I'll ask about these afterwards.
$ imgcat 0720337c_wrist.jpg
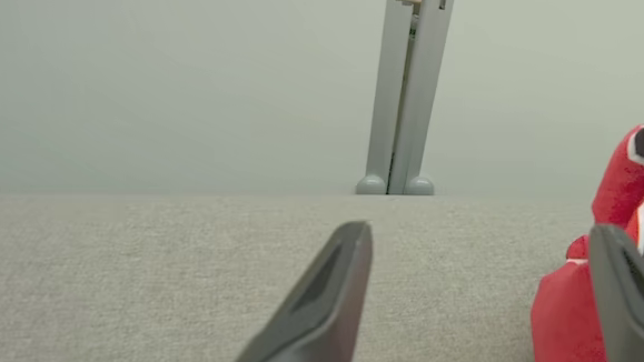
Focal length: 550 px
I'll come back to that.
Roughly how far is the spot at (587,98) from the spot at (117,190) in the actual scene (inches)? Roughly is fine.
About 25in, straight-line.
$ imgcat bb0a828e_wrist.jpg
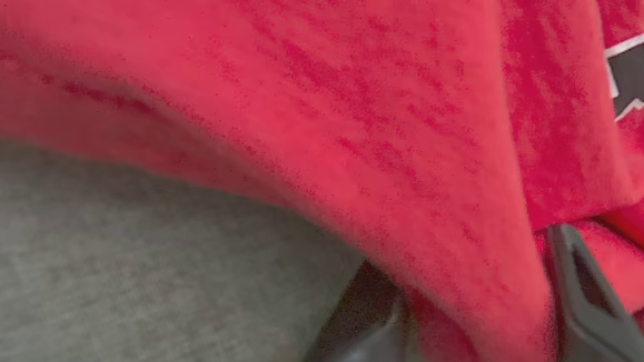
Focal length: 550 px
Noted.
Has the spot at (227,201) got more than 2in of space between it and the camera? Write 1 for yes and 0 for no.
1
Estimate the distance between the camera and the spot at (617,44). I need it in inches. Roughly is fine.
Close to 6in.
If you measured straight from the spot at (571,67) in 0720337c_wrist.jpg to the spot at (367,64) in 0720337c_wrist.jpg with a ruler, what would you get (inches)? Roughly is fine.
My estimate is 11in.
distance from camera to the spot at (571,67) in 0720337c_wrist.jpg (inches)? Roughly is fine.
27in or so.
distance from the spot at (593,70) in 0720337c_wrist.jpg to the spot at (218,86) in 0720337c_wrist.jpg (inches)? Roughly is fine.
Estimated: 19in.
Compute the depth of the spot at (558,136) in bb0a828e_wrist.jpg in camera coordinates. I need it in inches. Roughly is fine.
I'd say 4in.
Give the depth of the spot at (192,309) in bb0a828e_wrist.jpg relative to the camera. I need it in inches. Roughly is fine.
The camera is 4in from the spot at (192,309) in bb0a828e_wrist.jpg.
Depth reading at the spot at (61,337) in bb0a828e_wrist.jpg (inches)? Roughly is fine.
That's 3in.
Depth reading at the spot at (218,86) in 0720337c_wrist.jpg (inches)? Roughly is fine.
26in from the camera.
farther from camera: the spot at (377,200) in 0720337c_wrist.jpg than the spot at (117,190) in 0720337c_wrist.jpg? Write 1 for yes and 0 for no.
0
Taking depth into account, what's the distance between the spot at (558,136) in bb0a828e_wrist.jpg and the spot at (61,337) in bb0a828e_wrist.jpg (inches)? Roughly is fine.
approx 3in
